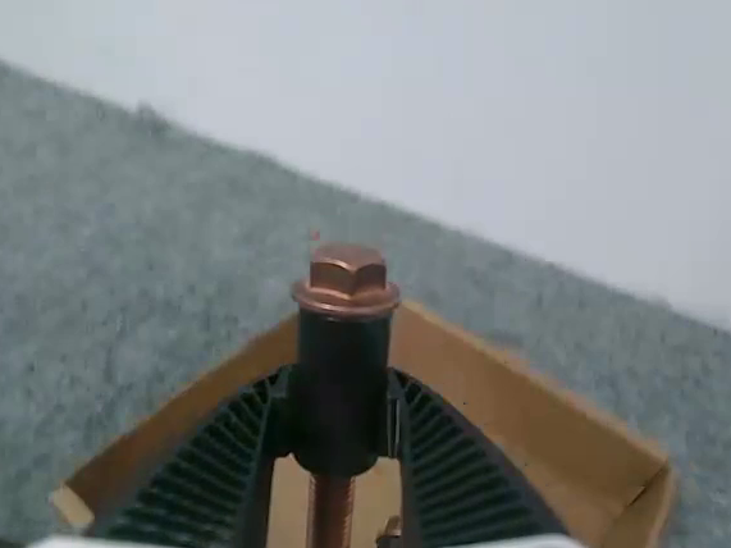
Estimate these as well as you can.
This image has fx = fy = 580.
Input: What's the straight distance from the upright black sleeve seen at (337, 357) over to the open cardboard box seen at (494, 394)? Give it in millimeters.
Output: approx. 188 millimeters
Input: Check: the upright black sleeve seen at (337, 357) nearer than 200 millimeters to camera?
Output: yes
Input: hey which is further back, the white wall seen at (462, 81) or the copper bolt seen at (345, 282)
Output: the white wall
